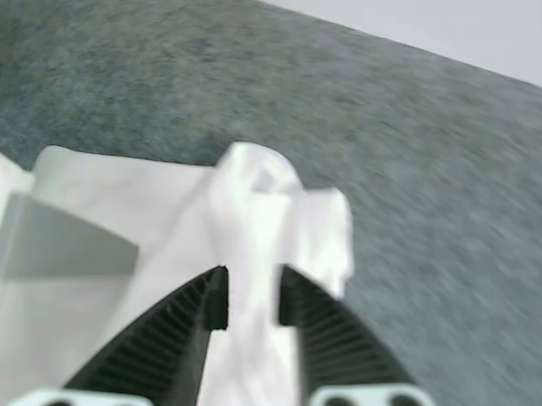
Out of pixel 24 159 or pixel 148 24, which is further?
pixel 148 24

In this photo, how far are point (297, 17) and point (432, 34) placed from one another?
9.9 cm

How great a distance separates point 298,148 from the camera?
0.821 feet

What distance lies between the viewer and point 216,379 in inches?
7.53

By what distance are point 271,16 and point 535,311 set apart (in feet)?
0.834

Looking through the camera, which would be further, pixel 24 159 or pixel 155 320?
pixel 24 159

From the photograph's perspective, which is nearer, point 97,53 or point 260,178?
point 260,178

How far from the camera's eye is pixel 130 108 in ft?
0.845

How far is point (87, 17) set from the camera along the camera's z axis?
289 mm

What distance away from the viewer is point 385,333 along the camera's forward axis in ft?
0.681

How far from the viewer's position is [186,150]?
246 millimetres

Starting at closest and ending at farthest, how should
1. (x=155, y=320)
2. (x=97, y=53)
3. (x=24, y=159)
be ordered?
(x=155, y=320)
(x=24, y=159)
(x=97, y=53)

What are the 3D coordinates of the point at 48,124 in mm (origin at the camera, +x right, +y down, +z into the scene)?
(-141, -50, 251)

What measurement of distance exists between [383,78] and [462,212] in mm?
105

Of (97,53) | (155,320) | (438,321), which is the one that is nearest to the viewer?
(155,320)

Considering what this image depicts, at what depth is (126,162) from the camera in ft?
0.783

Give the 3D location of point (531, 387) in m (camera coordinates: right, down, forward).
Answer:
(0.130, 0.092, 0.200)

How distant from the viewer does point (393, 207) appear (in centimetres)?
23.6

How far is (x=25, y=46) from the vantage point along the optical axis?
0.907 feet

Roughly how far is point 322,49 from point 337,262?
0.508ft

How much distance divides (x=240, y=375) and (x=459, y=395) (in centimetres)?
10.7

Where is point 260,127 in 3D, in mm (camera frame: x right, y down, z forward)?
(-7, -49, 255)

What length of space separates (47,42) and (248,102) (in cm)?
15.0
